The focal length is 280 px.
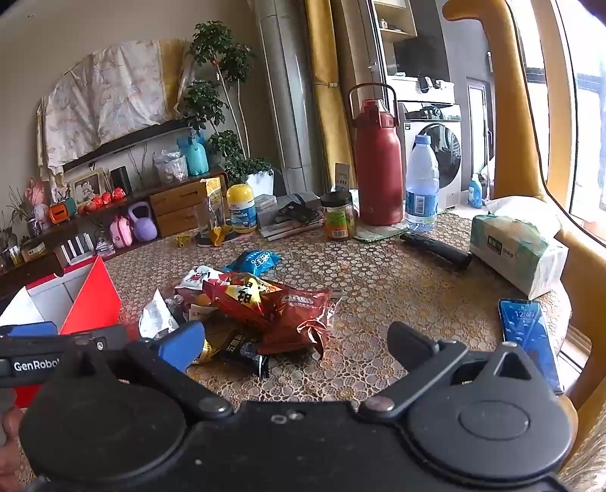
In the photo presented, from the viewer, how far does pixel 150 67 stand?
1379 mm

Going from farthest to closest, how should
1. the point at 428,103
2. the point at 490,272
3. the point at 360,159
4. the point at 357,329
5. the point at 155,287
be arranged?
the point at 428,103, the point at 360,159, the point at 155,287, the point at 490,272, the point at 357,329

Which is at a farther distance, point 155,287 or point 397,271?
point 155,287

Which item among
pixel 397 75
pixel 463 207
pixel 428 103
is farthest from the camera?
pixel 463 207

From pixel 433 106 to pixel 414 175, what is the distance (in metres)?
1.601

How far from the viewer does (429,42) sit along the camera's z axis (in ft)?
5.157

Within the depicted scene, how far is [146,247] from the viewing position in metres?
0.700

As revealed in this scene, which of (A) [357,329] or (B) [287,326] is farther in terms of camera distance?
(A) [357,329]

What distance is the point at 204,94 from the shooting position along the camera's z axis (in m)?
1.486

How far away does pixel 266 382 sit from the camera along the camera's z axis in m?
0.281

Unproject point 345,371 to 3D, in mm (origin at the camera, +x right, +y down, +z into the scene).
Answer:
(50, 120, 279)

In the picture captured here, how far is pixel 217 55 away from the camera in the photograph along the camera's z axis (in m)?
1.444

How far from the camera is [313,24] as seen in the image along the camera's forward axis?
1222 millimetres

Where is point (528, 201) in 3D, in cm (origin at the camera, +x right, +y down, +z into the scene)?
(35.5, -8.6, 32.1)

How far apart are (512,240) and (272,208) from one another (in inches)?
20.27

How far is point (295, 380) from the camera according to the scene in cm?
27.9

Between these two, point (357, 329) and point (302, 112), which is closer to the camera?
point (357, 329)

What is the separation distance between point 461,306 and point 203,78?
1934 millimetres

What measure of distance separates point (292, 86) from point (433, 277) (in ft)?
5.130

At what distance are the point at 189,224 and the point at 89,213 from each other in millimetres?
745

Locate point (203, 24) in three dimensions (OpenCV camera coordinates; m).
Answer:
(-0.584, -1.446, 1.221)

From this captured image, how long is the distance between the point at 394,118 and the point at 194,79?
162.5 centimetres

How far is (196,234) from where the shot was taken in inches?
27.96
